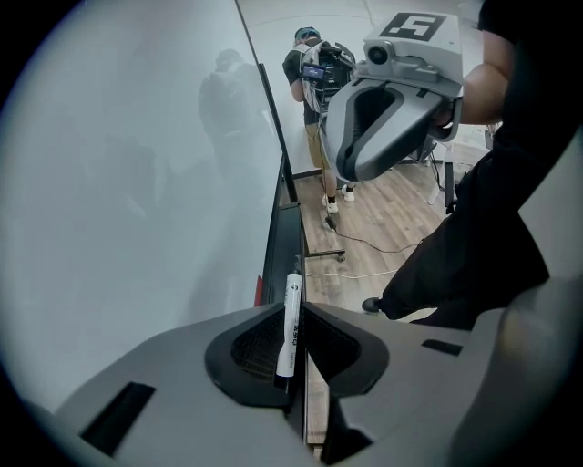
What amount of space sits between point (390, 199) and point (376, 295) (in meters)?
1.06

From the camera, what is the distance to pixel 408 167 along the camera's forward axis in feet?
5.33

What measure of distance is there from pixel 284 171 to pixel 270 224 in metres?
0.40

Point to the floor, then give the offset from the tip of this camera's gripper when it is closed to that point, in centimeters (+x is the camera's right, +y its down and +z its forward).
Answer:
(393, 220), offset (95.0, -19.0, 100.1)

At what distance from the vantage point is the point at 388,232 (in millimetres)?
1049

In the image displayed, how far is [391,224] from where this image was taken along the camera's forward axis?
108.6 centimetres

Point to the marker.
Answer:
[291, 317]

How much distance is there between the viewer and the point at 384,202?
1255mm

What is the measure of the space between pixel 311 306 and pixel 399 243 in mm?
1234

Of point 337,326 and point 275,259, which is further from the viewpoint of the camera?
point 275,259

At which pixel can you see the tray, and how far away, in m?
(281, 239), 0.205 m

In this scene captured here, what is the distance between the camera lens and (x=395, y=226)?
1067 millimetres

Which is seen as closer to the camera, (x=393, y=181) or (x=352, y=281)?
(x=352, y=281)

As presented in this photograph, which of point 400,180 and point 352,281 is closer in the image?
point 352,281

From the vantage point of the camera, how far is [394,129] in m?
0.06

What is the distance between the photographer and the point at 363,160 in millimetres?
76

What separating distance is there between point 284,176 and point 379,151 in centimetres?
52.9

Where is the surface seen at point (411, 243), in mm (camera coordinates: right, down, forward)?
(1016, 78, 940)

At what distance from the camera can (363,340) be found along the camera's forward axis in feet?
0.16

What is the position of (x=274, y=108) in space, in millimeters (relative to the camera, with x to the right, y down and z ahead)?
(-53, -414, 357)
